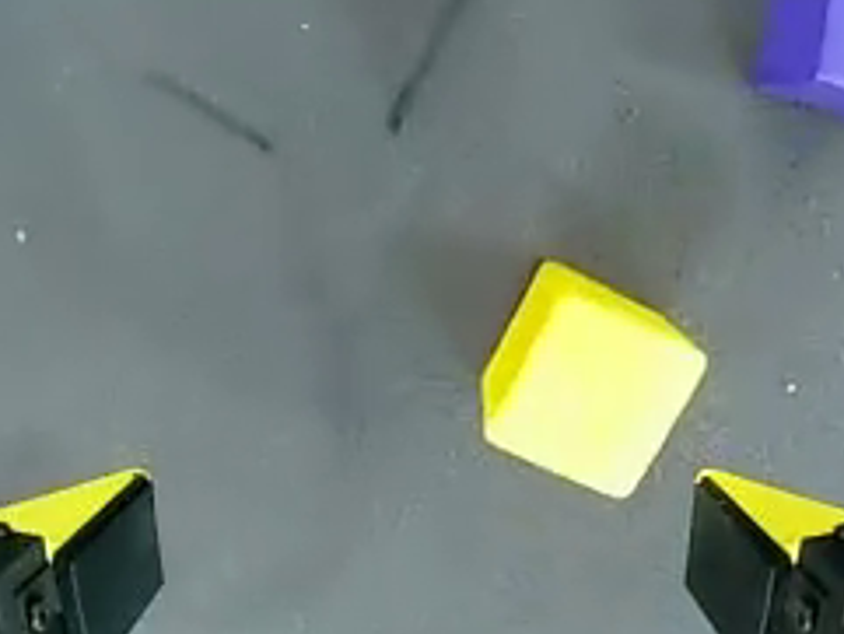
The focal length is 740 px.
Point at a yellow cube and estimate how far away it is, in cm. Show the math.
Pixel: (586, 380)
Edge pixels: (544, 468), (630, 303)
Size in the image = √((630 − 544)² + (468 − 303)²) = 186 px
True size ≈ 3.2 cm
Distance from the camera = focal length × true size ÷ size in the image = 740 × 3.2 ÷ 186 = 12.7 cm
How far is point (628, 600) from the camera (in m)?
0.159
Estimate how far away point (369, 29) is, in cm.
14.6
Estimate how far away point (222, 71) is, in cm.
14.7
